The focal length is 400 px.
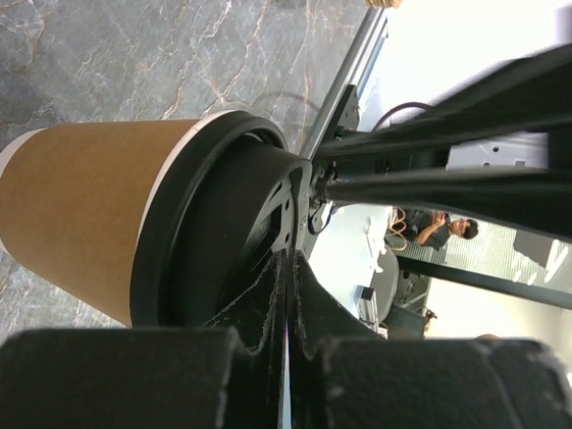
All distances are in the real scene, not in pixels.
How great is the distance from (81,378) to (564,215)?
103mm

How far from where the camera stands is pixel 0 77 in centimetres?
14.8

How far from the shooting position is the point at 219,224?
0.107 m

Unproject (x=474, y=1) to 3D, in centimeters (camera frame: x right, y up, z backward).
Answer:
(28.6, 32.3, -59.0)

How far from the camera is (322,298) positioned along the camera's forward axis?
9.6 centimetres

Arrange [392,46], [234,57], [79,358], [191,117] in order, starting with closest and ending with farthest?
1. [79,358]
2. [191,117]
3. [234,57]
4. [392,46]

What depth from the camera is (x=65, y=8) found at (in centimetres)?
16.5

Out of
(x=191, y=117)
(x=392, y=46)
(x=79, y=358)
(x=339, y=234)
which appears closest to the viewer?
(x=79, y=358)

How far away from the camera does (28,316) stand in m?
0.177

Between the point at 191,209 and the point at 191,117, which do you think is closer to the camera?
the point at 191,209

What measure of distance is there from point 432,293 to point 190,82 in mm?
4415

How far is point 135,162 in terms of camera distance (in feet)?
0.373

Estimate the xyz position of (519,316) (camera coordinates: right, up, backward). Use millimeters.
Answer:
(2294, -1001, -3881)

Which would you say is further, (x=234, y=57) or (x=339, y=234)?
(x=339, y=234)

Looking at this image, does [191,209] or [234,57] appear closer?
[191,209]

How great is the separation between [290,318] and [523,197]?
66 millimetres

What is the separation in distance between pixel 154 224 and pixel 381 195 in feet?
0.214

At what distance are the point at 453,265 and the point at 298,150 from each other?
4083mm

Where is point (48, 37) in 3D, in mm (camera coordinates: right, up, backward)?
(-97, 72, -161)

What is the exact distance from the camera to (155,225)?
102 millimetres

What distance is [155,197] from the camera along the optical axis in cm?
10.4

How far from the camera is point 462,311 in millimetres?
4113

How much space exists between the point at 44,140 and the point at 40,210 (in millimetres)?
33
